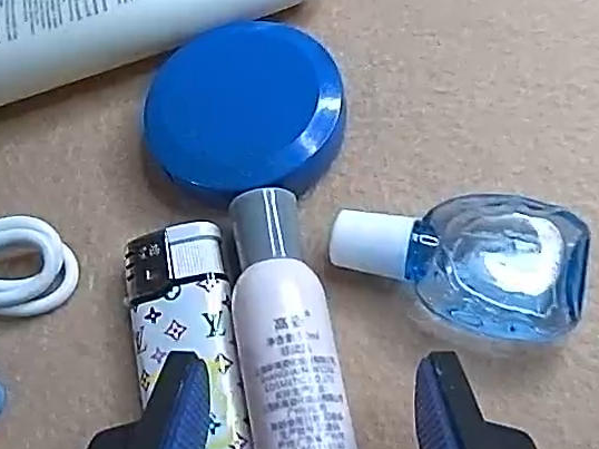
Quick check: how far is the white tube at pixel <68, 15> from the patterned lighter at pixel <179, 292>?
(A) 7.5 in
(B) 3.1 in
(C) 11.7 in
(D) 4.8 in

B

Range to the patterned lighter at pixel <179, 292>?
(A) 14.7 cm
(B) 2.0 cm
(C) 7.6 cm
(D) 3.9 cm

A

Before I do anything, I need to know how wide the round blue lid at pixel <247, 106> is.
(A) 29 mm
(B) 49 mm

B

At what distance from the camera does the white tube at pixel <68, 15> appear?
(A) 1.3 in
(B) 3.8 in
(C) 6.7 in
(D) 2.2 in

C

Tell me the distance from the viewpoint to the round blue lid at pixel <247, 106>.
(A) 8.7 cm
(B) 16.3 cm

B

